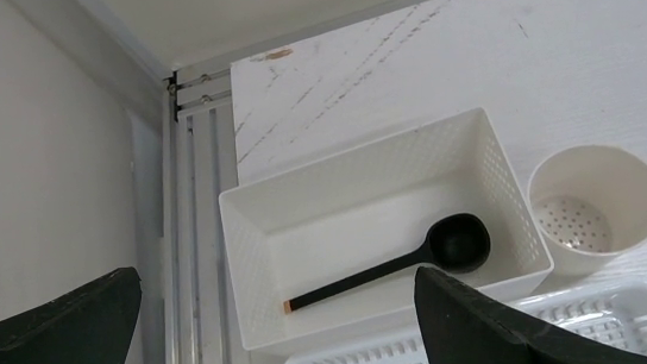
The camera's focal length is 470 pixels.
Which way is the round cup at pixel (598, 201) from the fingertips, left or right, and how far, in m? Roughly 0.242 m to the right.
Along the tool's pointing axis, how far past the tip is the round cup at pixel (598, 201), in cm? About 15.5 cm along the axis.
